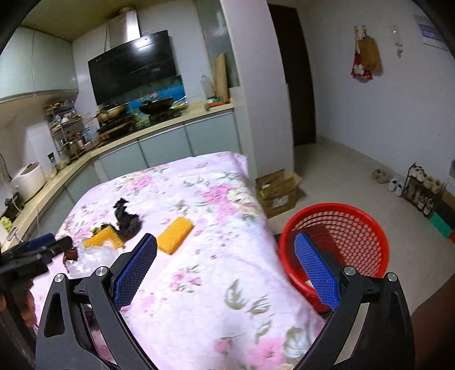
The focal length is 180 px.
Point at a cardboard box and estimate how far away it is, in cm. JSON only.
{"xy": [277, 188], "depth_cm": 115.3}
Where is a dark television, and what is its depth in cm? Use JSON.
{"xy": [139, 62], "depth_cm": 117.2}
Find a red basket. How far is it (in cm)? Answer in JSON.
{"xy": [343, 230], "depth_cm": 31.4}
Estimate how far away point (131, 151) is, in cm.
116.2
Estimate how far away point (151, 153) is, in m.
1.22
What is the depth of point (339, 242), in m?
0.33
